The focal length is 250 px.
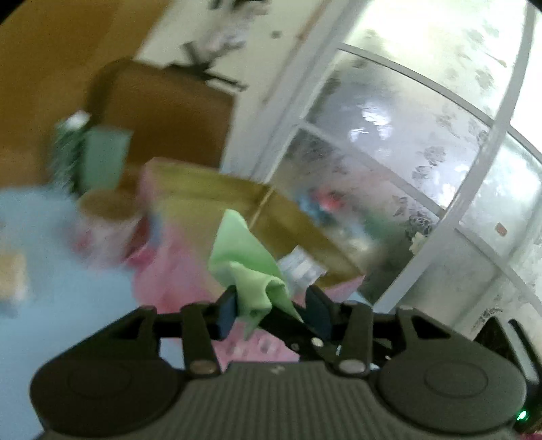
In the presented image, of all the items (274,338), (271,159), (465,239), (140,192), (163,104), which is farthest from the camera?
(271,159)

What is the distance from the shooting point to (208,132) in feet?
1.714

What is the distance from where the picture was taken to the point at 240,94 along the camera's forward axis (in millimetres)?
555

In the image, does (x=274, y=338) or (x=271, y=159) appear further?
(x=271, y=159)

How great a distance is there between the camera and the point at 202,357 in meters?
0.061

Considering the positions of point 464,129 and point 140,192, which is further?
point 464,129

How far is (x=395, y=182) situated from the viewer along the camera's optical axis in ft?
1.769

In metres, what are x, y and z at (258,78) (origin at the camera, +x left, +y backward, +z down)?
(0.048, -0.560, -0.393)

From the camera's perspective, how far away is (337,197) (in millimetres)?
626

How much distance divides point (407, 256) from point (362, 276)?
0.232 m

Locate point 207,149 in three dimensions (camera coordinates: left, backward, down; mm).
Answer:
(164, -551, -188)

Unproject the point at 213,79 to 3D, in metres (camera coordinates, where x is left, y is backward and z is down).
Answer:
(0.139, -0.462, -0.329)

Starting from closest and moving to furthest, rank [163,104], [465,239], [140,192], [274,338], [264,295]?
[264,295]
[274,338]
[140,192]
[163,104]
[465,239]

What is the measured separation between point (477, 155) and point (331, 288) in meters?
0.473

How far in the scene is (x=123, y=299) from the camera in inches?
8.40

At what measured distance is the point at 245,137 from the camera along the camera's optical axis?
2.205 ft

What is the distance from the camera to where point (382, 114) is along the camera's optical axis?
533 mm

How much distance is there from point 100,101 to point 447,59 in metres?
0.778

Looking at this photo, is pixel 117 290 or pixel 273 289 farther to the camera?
pixel 117 290

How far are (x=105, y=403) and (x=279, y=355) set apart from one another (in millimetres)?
247

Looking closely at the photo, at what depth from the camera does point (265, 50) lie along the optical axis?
50.8 centimetres

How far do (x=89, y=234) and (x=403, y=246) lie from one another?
60.1cm

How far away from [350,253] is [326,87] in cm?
45.5
